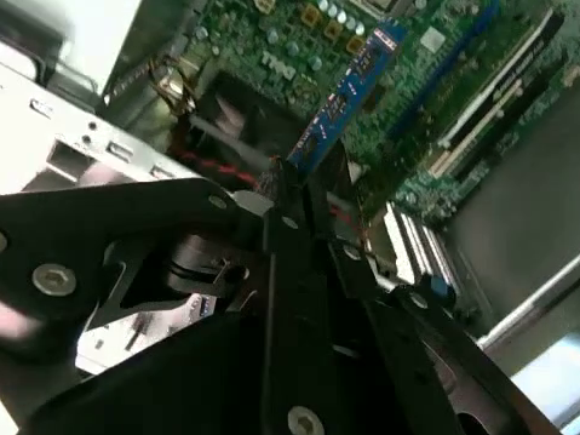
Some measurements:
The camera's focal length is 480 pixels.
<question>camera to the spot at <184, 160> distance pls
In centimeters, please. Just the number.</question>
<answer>22.1</answer>
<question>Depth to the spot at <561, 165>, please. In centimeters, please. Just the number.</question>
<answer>32.1</answer>
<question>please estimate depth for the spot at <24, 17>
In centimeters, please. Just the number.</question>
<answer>19.7</answer>
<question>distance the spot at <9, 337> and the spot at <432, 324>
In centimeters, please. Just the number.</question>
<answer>9.1</answer>
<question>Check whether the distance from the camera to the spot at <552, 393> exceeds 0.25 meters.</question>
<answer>Yes</answer>
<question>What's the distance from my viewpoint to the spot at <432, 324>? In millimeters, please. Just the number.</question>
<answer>118</answer>
